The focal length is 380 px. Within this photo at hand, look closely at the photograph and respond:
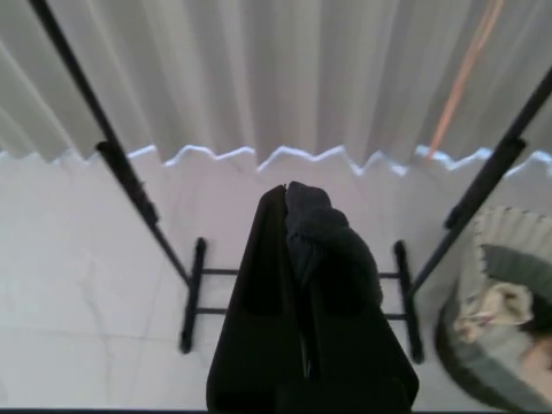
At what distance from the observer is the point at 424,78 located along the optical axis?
122.2 cm

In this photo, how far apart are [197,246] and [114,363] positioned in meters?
0.463

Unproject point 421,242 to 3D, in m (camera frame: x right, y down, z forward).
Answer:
(0.521, 0.127, 1.362)

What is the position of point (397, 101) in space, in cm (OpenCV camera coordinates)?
(42.4, -36.8, 132.5)

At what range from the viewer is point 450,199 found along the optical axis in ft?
4.761

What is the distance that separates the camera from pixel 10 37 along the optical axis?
1154 millimetres

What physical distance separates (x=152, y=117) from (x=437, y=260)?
1.104m

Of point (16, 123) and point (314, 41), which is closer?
point (314, 41)

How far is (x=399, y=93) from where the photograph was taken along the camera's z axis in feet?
4.238

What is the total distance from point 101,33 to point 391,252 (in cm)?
120.5

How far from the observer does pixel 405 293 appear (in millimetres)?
1231

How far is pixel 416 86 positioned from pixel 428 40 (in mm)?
162

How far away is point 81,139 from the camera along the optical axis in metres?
1.540

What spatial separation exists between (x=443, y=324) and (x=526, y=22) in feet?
2.875

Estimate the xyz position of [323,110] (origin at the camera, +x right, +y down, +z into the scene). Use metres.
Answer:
(0.174, -0.351, 1.377)

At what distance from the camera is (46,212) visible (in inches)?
58.06

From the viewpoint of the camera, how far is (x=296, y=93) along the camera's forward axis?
4.422 feet

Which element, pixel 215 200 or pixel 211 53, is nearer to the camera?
pixel 211 53

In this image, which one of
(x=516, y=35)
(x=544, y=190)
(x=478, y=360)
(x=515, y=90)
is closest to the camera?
(x=478, y=360)

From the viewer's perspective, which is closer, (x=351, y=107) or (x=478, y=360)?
(x=478, y=360)

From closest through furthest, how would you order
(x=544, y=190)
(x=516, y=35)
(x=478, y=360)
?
(x=478, y=360), (x=516, y=35), (x=544, y=190)

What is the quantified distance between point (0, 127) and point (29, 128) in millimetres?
135

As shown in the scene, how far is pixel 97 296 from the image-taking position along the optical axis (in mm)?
1284
